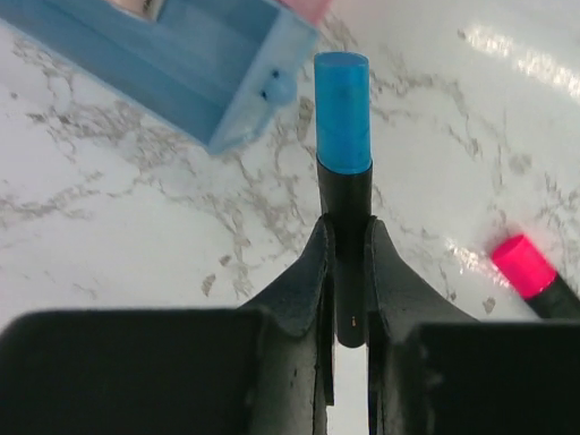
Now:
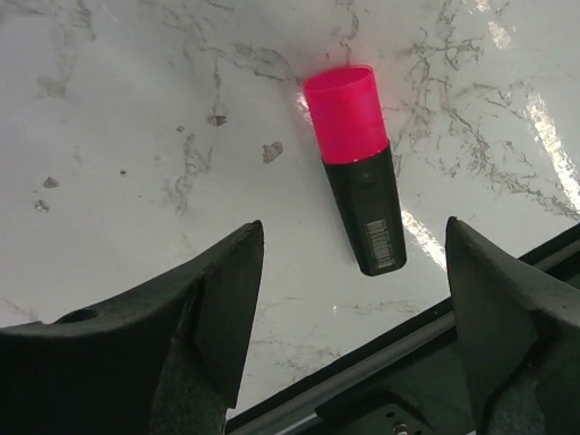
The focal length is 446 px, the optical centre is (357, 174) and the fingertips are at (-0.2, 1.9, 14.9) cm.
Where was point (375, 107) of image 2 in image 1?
[536, 254]
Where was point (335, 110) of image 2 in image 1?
[515, 265]
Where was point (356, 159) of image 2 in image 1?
[541, 289]
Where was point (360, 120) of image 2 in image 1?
[532, 265]
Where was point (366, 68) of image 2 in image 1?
[520, 234]
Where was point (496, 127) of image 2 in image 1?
out of view
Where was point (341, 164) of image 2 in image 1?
[534, 296]
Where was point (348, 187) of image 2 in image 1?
[546, 309]
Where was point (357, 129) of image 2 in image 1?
[532, 271]
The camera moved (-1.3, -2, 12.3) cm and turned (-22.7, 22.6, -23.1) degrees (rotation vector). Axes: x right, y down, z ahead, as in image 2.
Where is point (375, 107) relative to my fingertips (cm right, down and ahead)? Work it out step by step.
In image 1: (536, 254)
Lens distortion: small
Corrected for the turn = (536, 254) rotated by (22.7, -22.6, 23.1) degrees = (346, 103)
Disparity in x = 346 − 375 = -29 px
Pixels from centre = 346 − 357 = -11 px
Depth = (focal length × move right − pixels from centre × move ahead) / disparity = (446 × (-1.3) − (-11) × 12.3) / (-29) = (-579.8 − (-135.3)) / (-29) = -444.5 / (-29) = 15.3 cm
Right of the camera = (x − centre x) × depth / focal length = (375 − 357) × 15.3 / 446 = 0.6 cm
Down from the camera = (y − centre y) × depth / focal length = (107 − 174) × 15.3 / 446 = -2.3 cm
Offset = (right, down, depth) − fingertips = (0.6, -2.3, 15.3) − (-0.2, 1.9, 14.9) = (0.8, -4.2, 0.4) cm
Would closing now pinch that exact spot? no
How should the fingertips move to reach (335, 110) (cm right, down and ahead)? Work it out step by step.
In image 1: (515, 265)
Lens distortion: small, but the point shifts too little to triangulate reliably
Depth ≈ 15.7 cm
Right of the camera = (x − centre x) × depth / focal length = (335 − 357) × 15.7 / 446 = -0.8 cm
Down from the camera = (y − centre y) × depth / focal length = (110 − 174) × 15.7 / 446 = -2.3 cm
Offset = (right, down, depth) − fingertips = (-0.8, -2.3, 15.7) − (-0.2, 1.9, 14.9) = (-0.6, -4.2, 0.8) cm
Would closing now pinch that exact spot? no
